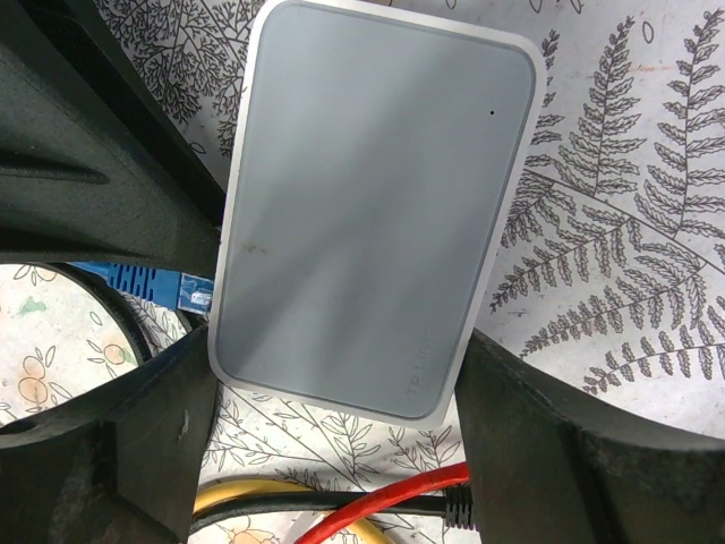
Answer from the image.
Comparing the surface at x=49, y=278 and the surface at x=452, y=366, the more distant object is the surface at x=49, y=278.
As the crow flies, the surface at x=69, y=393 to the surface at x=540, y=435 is 172 mm.
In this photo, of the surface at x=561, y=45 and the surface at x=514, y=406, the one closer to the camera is the surface at x=514, y=406.
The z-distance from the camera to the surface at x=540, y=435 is 86 mm.
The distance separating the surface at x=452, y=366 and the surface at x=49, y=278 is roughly 143 mm.
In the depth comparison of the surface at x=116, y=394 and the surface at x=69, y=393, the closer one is the surface at x=116, y=394.
